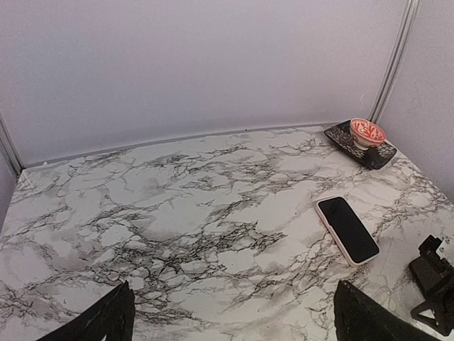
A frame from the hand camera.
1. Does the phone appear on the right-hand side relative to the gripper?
yes
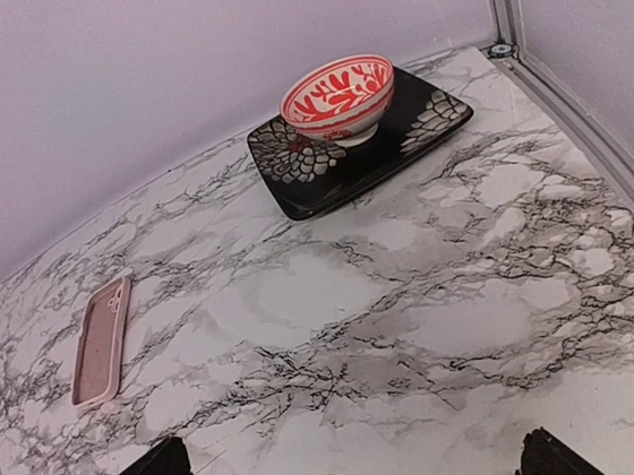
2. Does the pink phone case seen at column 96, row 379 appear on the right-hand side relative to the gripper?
no
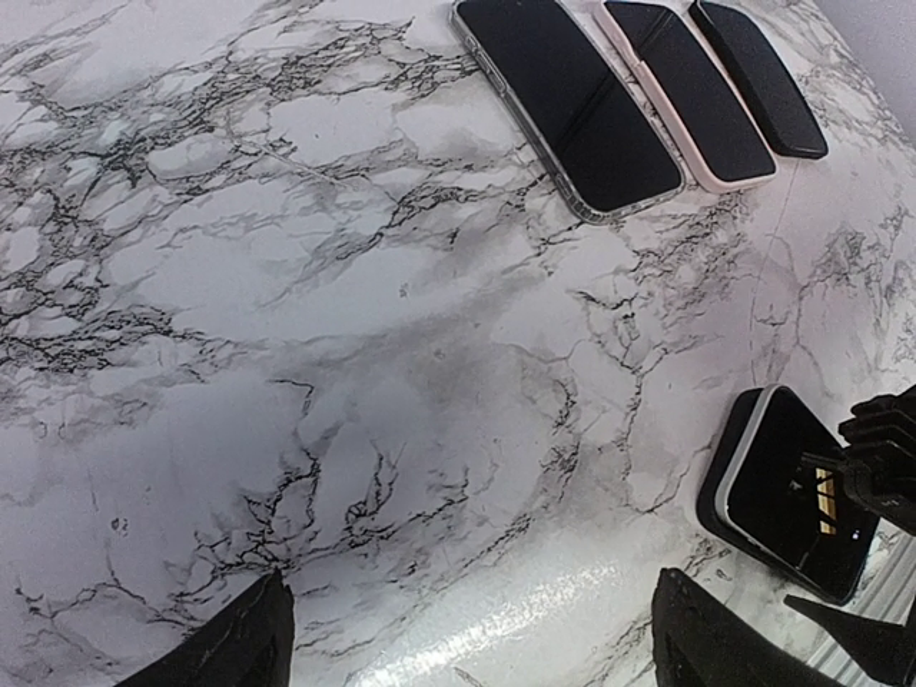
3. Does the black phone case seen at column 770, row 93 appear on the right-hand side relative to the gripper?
yes
